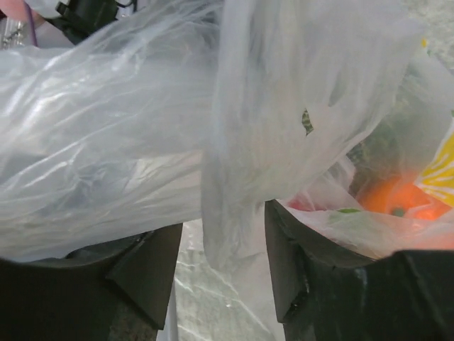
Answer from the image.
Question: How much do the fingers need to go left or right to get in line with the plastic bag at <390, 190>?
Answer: 120 mm right.

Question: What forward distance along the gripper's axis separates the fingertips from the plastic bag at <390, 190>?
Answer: 37 mm.

